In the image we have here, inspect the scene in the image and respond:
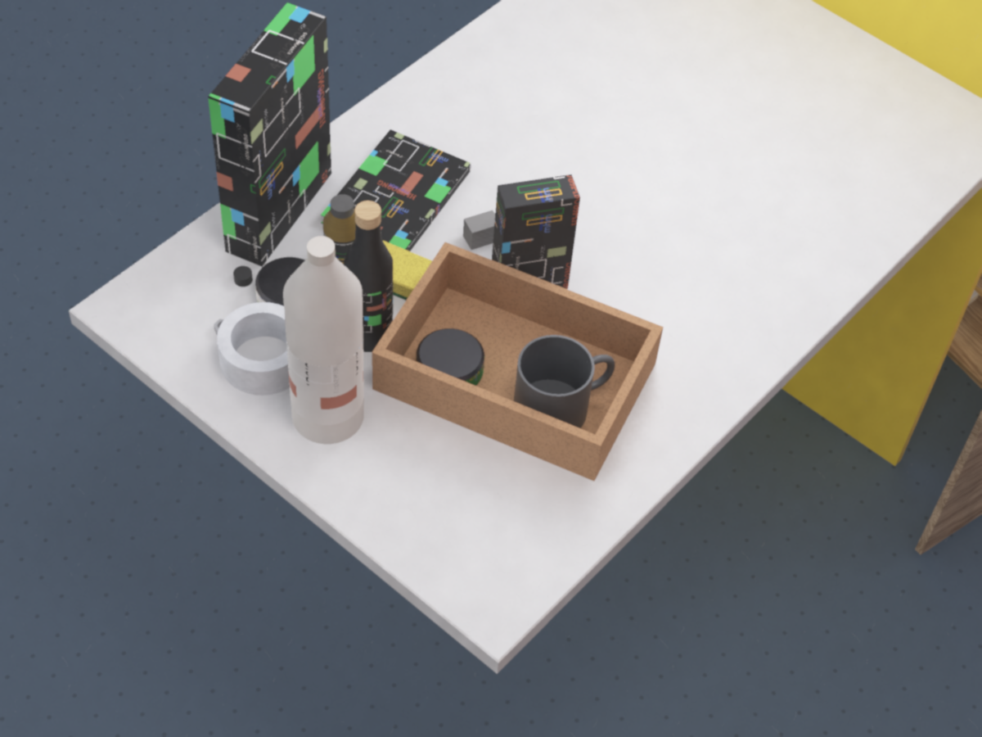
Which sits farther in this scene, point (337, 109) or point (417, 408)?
point (337, 109)

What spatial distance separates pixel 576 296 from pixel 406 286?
0.732 feet

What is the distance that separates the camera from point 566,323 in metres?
2.157

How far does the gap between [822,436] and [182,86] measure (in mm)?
1543

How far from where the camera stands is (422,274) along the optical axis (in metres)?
2.190

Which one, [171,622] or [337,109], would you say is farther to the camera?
[337,109]

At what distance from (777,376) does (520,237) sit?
0.371 m

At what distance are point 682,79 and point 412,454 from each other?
0.770 m

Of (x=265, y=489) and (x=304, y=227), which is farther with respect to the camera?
(x=265, y=489)

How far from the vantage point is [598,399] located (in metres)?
2.116

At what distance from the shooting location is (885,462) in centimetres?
313.9

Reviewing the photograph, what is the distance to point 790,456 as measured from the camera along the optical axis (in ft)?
10.287

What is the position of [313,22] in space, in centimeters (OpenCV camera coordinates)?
(-21.9, -42.6, 209.7)

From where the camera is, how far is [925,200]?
92.74 inches

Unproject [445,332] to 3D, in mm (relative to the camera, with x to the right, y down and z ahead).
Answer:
(-57, -44, 2122)

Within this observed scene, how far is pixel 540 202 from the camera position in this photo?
2077mm

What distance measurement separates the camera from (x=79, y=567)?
9.574 feet
